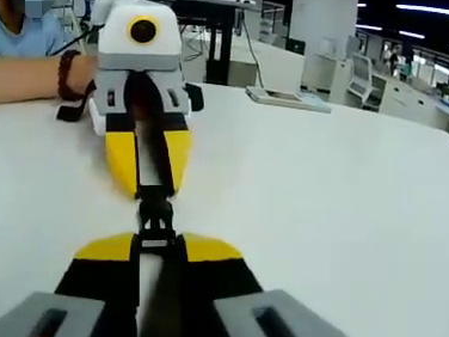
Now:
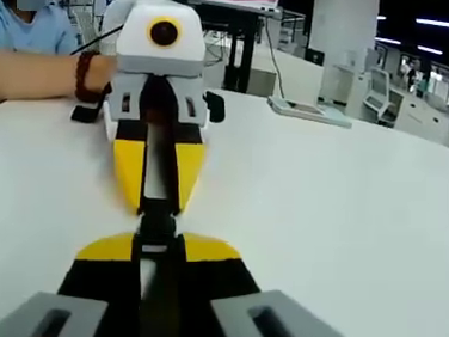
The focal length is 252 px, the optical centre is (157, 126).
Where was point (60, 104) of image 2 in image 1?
[44, 105]
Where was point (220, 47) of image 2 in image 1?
[199, 41]
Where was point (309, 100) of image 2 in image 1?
[291, 89]
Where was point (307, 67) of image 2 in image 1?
[287, 57]
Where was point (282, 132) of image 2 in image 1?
[262, 121]
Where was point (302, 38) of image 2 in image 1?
[282, 29]
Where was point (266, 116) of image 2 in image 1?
[246, 105]
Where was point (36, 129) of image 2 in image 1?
[18, 133]
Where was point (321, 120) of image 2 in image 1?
[301, 106]
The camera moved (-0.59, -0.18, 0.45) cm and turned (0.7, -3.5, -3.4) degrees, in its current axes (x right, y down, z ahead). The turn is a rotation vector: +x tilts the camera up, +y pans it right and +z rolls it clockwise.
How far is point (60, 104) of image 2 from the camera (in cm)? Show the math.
Same point in image 1: (44, 105)
Lens distortion: too large to triangulate
Estimated depth ≈ 32.4 cm
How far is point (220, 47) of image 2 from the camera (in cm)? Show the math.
Same point in image 1: (199, 41)
Lens distortion: too large to triangulate
Estimated depth ≈ 167.2 cm
